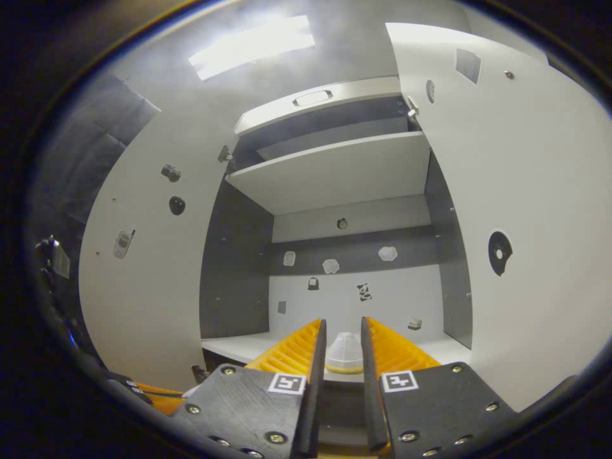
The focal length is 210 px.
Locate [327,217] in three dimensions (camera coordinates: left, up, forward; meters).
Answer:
(-0.065, 0.043, 0.621)

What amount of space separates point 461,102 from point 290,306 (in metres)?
0.622

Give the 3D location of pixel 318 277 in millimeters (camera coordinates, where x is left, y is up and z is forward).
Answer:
(-32, -152, 555)

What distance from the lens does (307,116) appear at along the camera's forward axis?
1.524 ft

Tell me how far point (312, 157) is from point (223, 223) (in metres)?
0.279

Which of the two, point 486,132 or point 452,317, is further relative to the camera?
point 452,317

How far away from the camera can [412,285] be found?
43.3 centimetres

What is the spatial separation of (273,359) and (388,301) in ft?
1.444

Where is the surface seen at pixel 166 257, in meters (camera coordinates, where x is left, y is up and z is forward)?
(0.263, -0.054, 0.311)

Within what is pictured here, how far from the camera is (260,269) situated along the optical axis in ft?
1.937

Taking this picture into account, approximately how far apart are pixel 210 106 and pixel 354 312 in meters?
0.733

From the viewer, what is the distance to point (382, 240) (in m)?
0.514

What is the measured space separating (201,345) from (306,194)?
506 millimetres

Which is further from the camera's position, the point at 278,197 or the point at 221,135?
the point at 278,197

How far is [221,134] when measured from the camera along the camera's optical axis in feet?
1.535

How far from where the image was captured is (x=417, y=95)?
23.6 cm

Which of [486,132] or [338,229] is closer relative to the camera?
[486,132]

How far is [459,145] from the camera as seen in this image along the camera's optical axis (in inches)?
6.21

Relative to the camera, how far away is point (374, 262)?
0.502 m

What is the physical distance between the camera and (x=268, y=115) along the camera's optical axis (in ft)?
1.650

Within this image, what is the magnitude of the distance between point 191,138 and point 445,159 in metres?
0.502

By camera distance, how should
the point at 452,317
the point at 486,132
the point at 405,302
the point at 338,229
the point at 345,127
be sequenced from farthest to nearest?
the point at 338,229, the point at 345,127, the point at 405,302, the point at 452,317, the point at 486,132

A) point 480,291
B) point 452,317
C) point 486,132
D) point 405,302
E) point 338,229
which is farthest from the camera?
point 338,229
